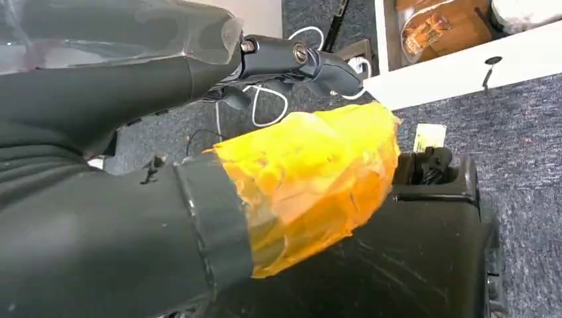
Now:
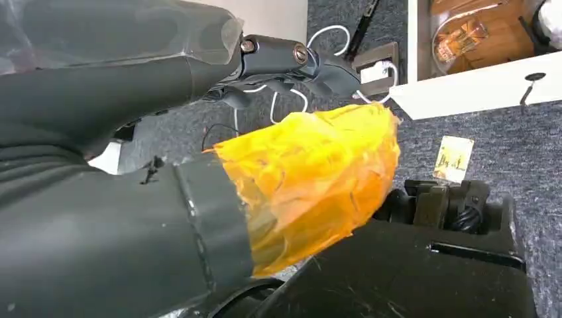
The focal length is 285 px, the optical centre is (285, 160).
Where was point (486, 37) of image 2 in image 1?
[448, 29]
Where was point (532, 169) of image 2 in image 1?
[500, 148]
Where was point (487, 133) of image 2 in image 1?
[457, 118]
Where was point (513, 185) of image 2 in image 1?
[484, 164]
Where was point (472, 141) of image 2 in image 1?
[444, 126]
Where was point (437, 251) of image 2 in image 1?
[403, 201]
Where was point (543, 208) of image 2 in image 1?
[512, 183]
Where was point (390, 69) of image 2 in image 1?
[363, 65]
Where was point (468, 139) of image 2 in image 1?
[441, 125]
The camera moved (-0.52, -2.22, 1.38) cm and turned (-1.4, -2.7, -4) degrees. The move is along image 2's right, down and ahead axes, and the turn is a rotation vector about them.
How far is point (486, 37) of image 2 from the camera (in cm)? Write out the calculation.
In image 1: (448, 29)
Lens distortion: small
Corrected for the turn = (448, 29) rotated by (1.4, 2.7, 4) degrees = (478, 29)
Disparity in x = 478 - 486 = -8 px, too small to triangulate
Depth by eye ~ 53.0 cm
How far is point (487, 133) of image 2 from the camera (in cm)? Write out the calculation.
In image 1: (457, 118)
Lens distortion: small
Corrected for the turn = (457, 118) rotated by (1.4, 2.7, 4) degrees = (479, 122)
Disparity in y = 122 - 133 = -11 px
Pixels from centre = 122 - 160 = -38 px
Depth = (focal length * move down - pixels from centre * move ahead) / disparity = (285 * (-2.22) - (-38) * 1.38) / (-11) = (-632.7 - (-52.44)) / (-11) = -580.26 / (-11) = 52.8 cm
